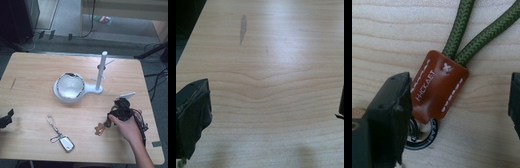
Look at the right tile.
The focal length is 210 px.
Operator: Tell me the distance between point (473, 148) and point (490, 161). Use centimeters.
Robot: Approximately 1.2 centimeters.
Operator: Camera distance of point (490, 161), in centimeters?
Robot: Approximately 12.4 centimeters.
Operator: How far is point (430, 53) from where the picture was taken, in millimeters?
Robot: Approximately 112 millimeters.
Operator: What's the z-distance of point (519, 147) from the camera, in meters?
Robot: Approximately 0.120 meters.
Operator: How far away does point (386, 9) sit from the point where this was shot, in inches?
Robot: Approximately 4.9 inches.
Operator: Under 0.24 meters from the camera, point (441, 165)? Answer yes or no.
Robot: Yes.
